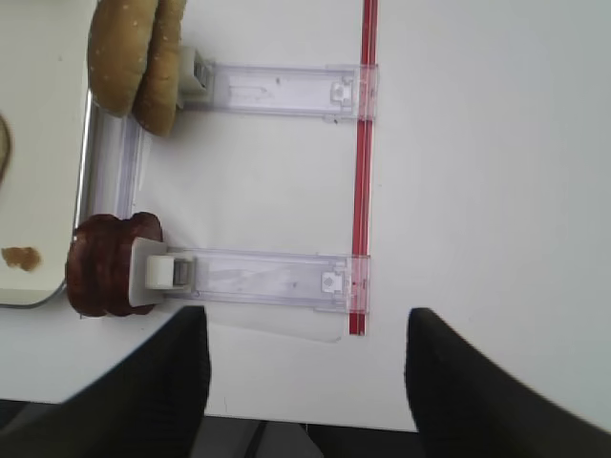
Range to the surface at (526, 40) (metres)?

0.327

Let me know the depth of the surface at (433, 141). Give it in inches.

12.6

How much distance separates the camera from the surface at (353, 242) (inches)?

12.4

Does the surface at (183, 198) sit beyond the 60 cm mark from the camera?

Nope

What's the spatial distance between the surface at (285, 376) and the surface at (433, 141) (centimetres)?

18.6

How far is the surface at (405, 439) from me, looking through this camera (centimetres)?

30.0

